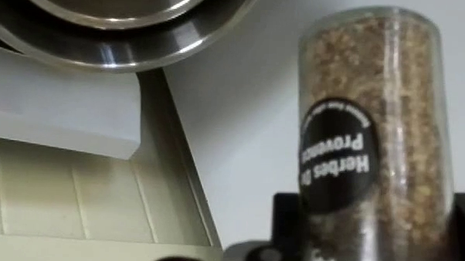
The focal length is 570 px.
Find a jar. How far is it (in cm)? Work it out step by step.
Location: (383, 119)
Edge pixels: (299, 186), (452, 173)
Size in pixels = √((452 - 299)² + (186 - 173)²) = 154 px
True size ≈ 4.1 cm
Distance from the camera = focal length · true size / size in pixels = 570 · 4.1 / 154 = 15.2 cm
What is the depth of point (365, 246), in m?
0.139
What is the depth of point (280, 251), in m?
0.127
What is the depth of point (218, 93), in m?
0.681
